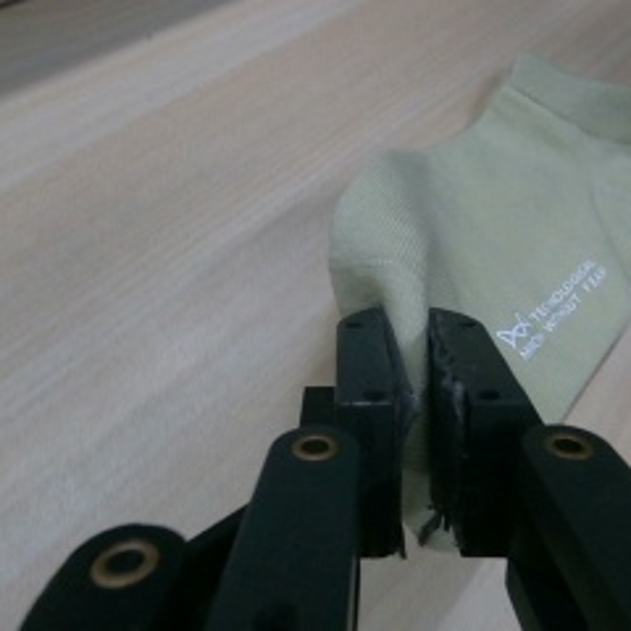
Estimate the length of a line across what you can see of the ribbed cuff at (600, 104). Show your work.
True size: about 1.7 cm
Edge pixels: (593, 132), (606, 84)
Size in pixels = sqrt((606 - 593)^2 + (132 - 84)^2) = 50 px
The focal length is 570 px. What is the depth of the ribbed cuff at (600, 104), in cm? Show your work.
Depth = focal length * true size / size in pixels = 570 * 1.7 / 50 = 19.4 cm
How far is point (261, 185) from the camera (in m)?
0.168
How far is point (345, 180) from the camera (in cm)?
17.6
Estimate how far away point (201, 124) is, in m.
0.173
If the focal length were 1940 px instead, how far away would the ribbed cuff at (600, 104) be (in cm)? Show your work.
Depth = focal length * true size / size in pixels = 1940 * 1.7 / 50 = 66.0 cm
